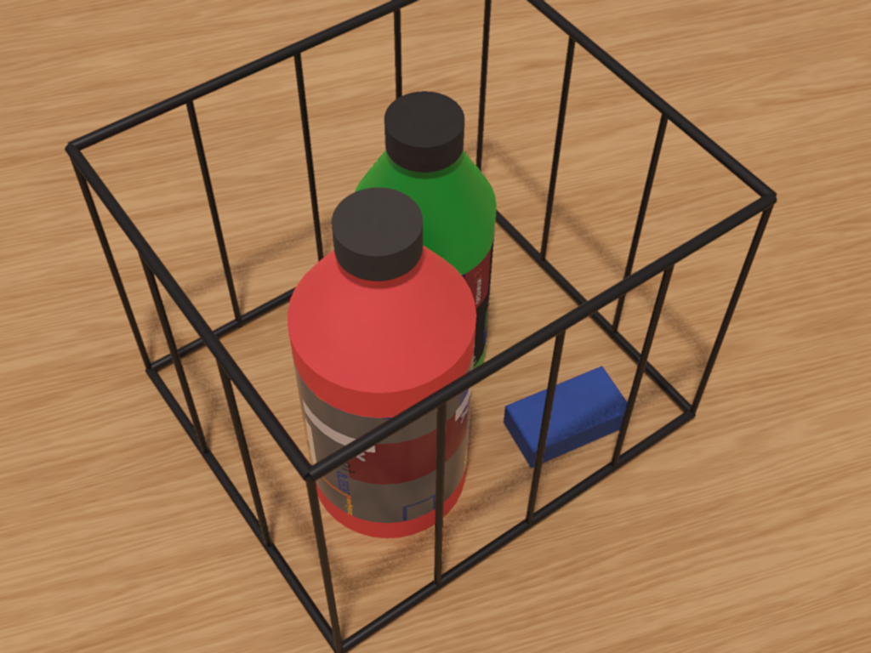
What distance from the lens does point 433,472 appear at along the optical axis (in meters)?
0.442

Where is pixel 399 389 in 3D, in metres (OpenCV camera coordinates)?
(-0.013, 0.022, 0.384)

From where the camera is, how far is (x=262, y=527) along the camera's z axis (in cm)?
45.4

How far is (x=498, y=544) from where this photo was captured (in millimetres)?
470

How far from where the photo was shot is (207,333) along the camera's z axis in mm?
355

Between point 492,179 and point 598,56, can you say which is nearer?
point 598,56

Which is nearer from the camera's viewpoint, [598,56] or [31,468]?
[598,56]

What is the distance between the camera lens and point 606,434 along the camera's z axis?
19.93 inches

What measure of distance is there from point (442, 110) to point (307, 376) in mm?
111

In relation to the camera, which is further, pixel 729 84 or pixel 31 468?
pixel 729 84

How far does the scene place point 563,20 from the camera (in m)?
0.448

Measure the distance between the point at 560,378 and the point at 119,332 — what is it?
215 millimetres

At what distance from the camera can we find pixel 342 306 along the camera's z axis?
1.234ft

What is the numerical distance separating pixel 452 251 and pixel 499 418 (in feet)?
0.362

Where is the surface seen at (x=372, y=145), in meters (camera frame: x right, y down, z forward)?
(-0.035, -0.100, 0.617)

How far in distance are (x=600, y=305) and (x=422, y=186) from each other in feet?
0.303

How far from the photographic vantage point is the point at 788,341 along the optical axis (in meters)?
0.540
